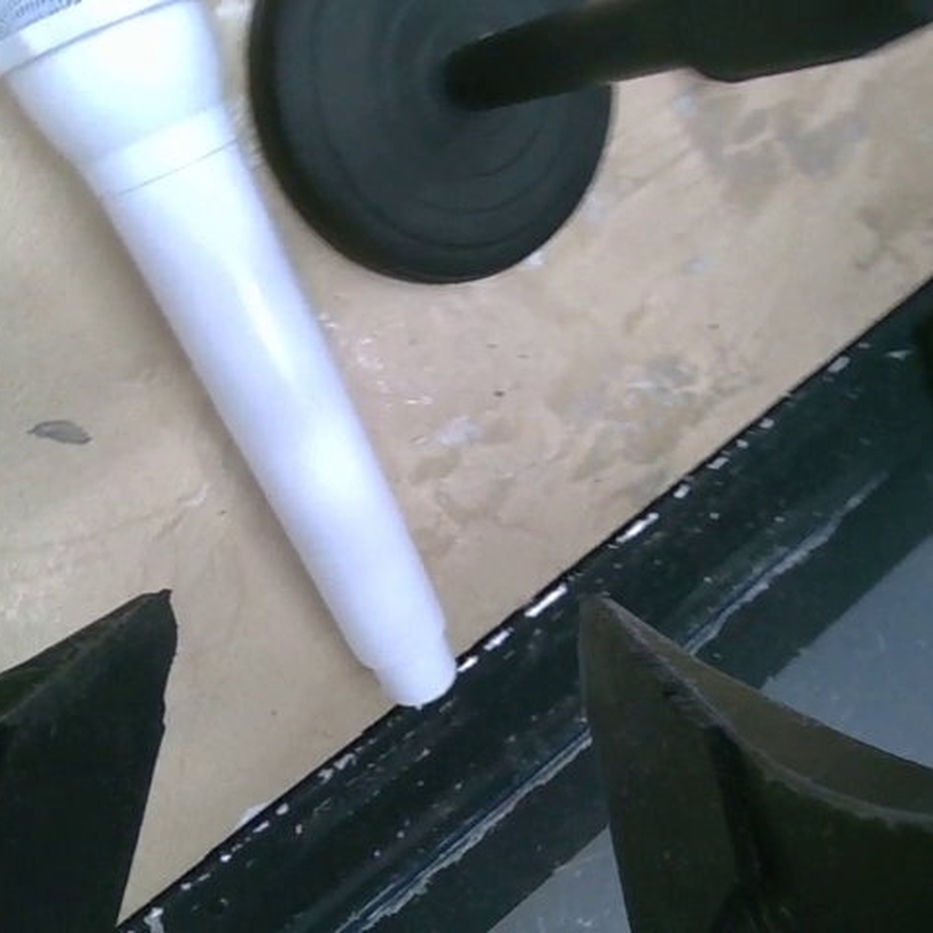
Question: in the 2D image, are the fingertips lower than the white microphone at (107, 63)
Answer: Yes.

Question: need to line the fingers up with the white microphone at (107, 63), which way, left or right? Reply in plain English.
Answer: To center on the white microphone at (107, 63), the arm must translate left.

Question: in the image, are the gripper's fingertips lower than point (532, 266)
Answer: Yes.

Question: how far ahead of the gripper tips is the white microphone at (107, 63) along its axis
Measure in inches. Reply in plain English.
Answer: Along where the gripper points, the separation between its tips and the white microphone at (107, 63) is 3.5 inches.

